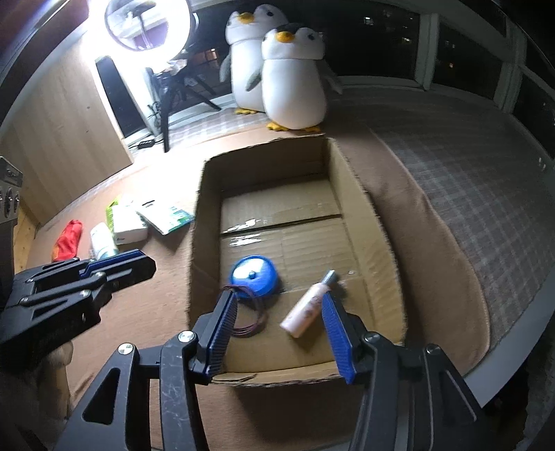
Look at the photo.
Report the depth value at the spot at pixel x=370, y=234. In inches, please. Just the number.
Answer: 7.5
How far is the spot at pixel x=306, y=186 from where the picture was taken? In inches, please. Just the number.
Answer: 11.1
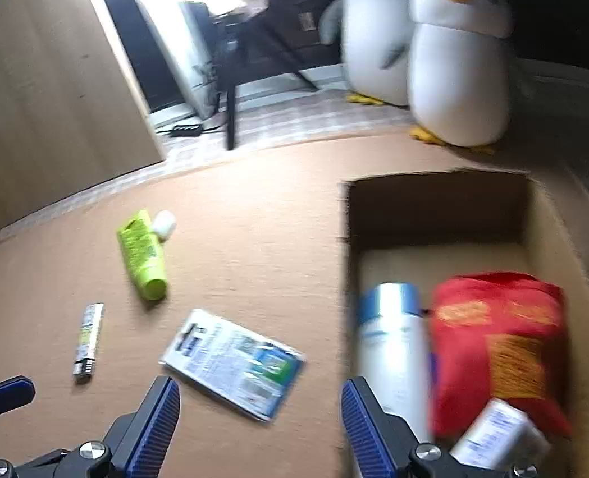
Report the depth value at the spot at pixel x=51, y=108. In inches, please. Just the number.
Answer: 16.7
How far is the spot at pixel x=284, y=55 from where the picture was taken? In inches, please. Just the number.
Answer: 19.2
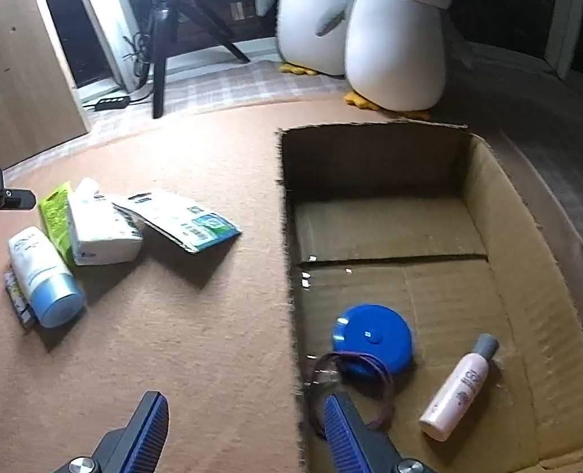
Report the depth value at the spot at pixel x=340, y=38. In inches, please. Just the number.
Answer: 15.1
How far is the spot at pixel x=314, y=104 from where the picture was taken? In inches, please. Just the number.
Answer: 16.2
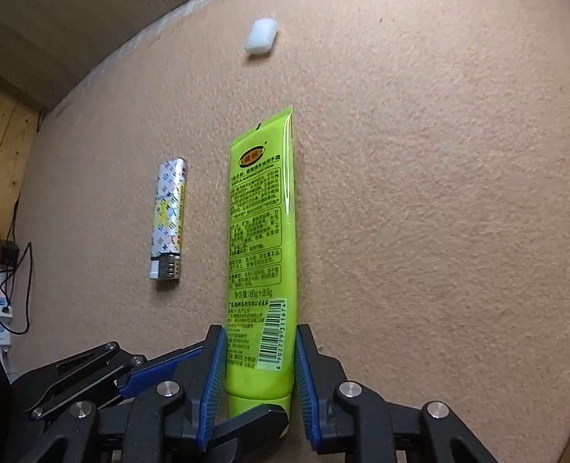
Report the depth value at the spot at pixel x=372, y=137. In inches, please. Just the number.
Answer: 5.4
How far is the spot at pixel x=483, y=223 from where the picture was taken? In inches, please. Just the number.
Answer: 4.2
